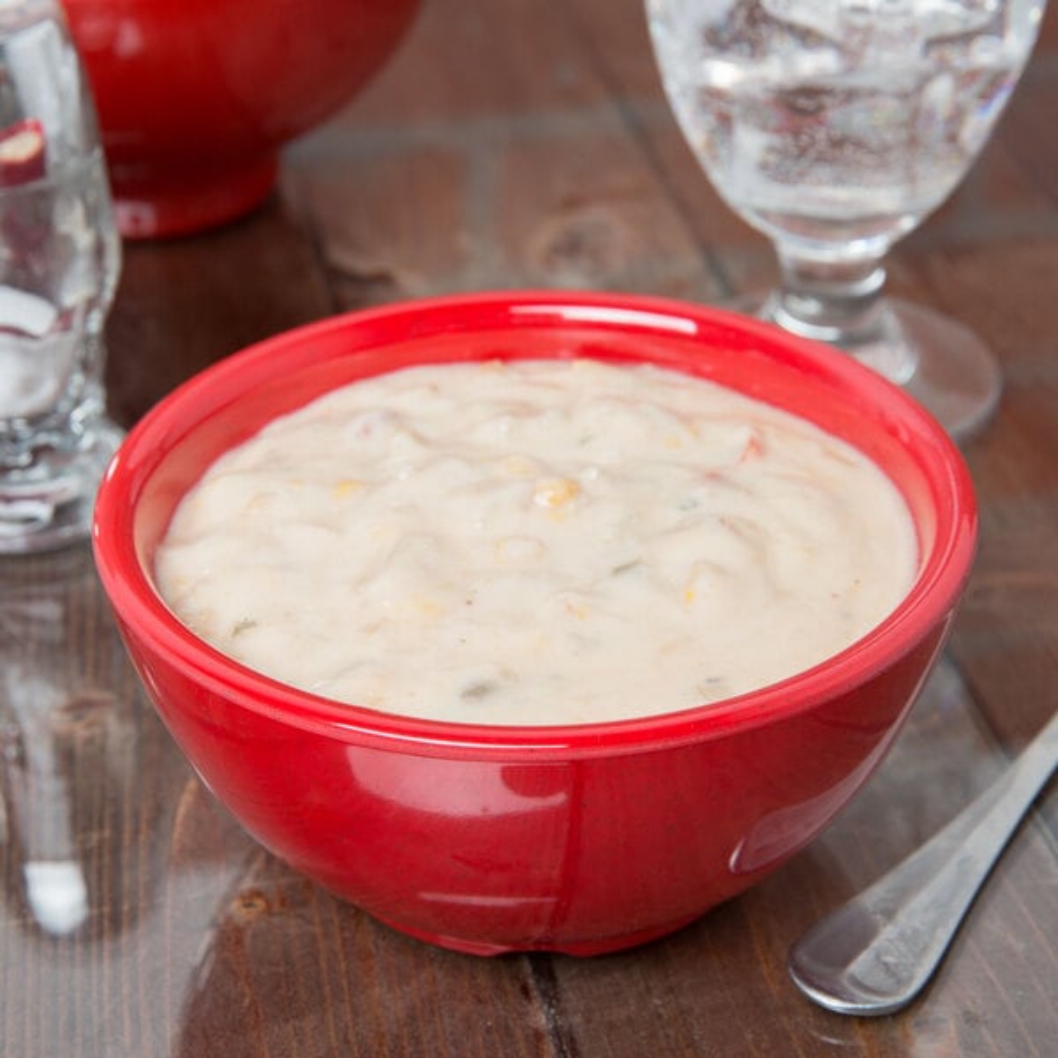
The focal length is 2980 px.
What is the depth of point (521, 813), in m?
0.370
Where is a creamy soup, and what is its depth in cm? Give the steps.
Location: (536, 545)
Opposite edges: (161, 551), (912, 540)
Apparent span = sqrt((912 - 161)**2 + (551 - 540)**2) = 751 px
Physical span ~ 10.4 cm
Depth = focal length * physical span / apparent span = 2980 * 10.4 / 751 = 41.3 cm
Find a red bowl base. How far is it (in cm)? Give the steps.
Location: (189, 196)
Opposite edges: (115, 212), (274, 180)
Apparent span = sqrt((274 - 115)**2 + (212 - 180)**2) = 162 px
Physical span ~ 3.3 cm
Depth = focal length * physical span / apparent span = 2980 * 3.3 / 162 = 60.7 cm
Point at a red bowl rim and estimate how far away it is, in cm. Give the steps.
Location: (581, 736)
Opposite edges: (94, 545), (976, 531)
Apparent span = sqrt((976 - 94)**2 + (545 - 531)**2) = 882 px
Physical span ~ 11.5 cm
Depth = focal length * physical span / apparent span = 2980 * 11.5 / 882 = 38.9 cm
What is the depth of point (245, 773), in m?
0.383
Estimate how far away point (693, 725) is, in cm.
36.4
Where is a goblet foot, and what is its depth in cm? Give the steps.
Location: (914, 357)
Opposite edges: (741, 300), (998, 395)
Apparent span = sqrt((998 - 741)**2 + (395 - 300)**2) = 274 px
Physical span ~ 5.1 cm
Depth = focal length * physical span / apparent span = 2980 * 5.1 / 274 = 55.5 cm
